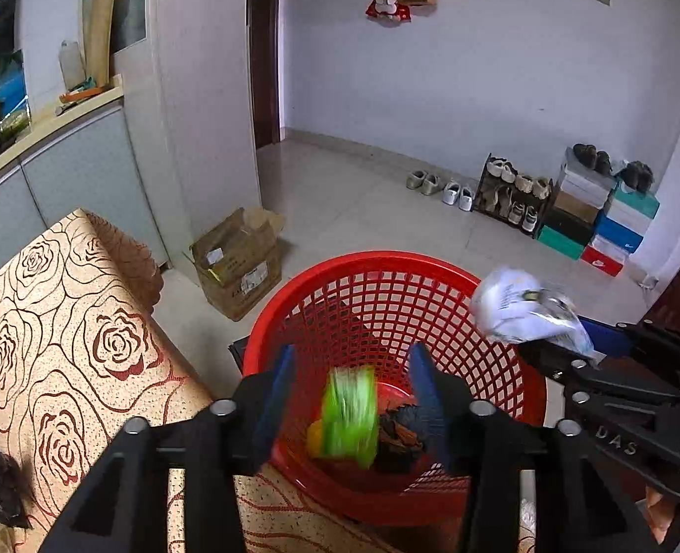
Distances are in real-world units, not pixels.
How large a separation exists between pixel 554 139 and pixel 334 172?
1311 millimetres

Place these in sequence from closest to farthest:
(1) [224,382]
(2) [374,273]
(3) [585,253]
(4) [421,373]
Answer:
(4) [421,373] < (2) [374,273] < (1) [224,382] < (3) [585,253]

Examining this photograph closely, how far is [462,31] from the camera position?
112.3 cm

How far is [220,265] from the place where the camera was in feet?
2.907

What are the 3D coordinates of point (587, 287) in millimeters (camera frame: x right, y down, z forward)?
(1234, 57, 1161)

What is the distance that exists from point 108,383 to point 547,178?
6.215 ft

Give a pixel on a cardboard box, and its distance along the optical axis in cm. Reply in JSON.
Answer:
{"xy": [239, 264], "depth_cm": 91.0}

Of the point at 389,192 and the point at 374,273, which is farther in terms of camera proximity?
the point at 389,192

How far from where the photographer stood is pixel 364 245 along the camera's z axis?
4.272 feet

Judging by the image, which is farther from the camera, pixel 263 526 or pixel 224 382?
pixel 224 382

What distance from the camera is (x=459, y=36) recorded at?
115.2 centimetres

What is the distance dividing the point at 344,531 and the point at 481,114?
1806 mm

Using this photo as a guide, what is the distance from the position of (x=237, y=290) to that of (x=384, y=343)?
0.732 metres

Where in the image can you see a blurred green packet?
(350, 415)

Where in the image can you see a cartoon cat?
[386, 6]

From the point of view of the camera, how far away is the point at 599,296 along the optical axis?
3.664 feet

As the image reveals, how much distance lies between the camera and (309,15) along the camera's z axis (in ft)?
4.748

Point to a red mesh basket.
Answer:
[441,310]

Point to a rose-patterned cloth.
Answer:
[63, 343]

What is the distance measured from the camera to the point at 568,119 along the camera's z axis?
110.0 centimetres

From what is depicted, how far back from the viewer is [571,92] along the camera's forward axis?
1.000m

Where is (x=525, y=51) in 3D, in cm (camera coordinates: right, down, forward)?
(92.4, -114.3, 101.0)
